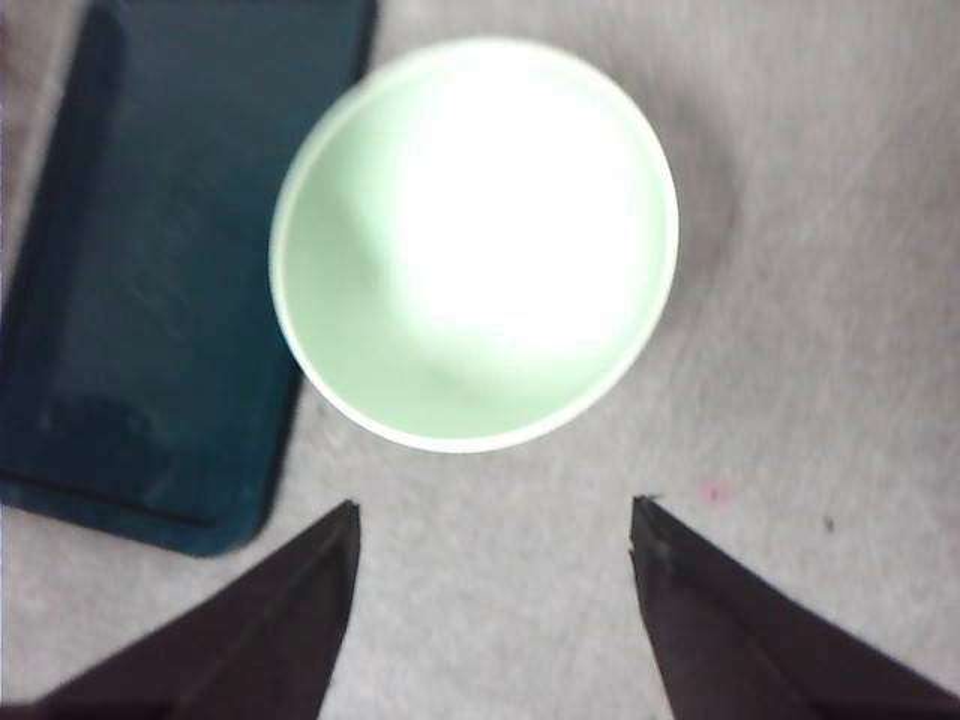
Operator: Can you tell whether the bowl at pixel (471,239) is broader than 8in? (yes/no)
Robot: no
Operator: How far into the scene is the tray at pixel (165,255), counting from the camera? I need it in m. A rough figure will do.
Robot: 0.31m
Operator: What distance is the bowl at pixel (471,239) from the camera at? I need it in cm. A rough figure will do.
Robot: 28cm
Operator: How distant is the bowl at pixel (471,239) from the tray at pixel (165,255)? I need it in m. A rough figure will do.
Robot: 0.14m
